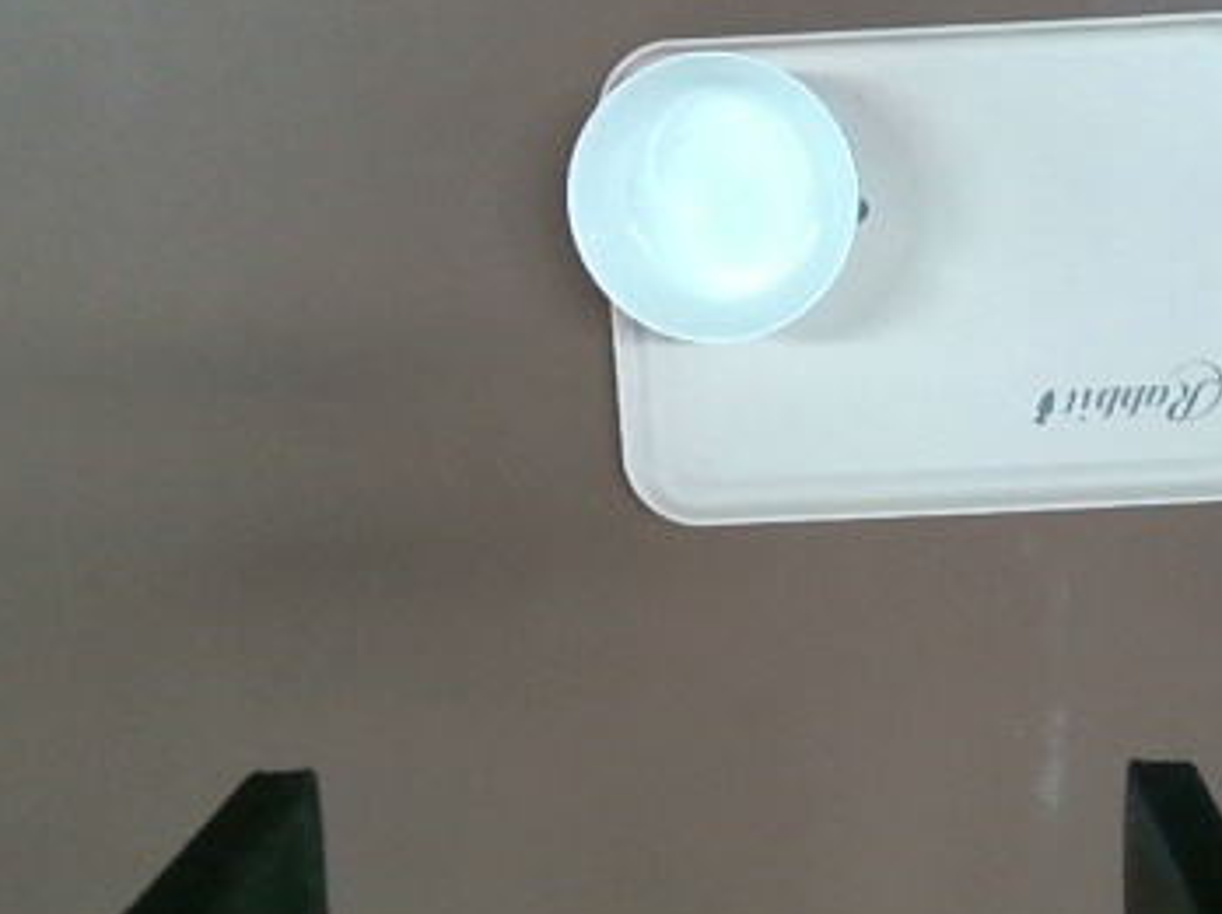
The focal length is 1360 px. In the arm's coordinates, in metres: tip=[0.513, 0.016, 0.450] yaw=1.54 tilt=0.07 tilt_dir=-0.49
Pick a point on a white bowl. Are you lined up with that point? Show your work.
White bowl: at (716, 183)
Spot straight below the gripper: (824, 275)
Error right in the image ≈ -0.046 m
Error up in the image ≈ 0.037 m
Image right, in the arm's axes = (cos(yaw), sin(yaw)) = (cos(1.54), sin(1.54)) = (0.031, 1.000)
Image up, in the arm's axes = (-sin(yaw), cos(yaw)) = (-1.000, 0.031)
Move = error right × image right + error up × image up = -0.046 × (0.031, 1.000) + 0.037 × (-1.000, 0.031) = (-0.038, -0.045) m
New position = tip + move = (0.513, 0.016) + (-0.038, -0.045) = (0.475, -0.029) m
Length of the move = √((-0.038)² + (-0.045)²) = 0.059 m
Lined up (within 0.02 m)? 0.059 ≥ 0.02, so no
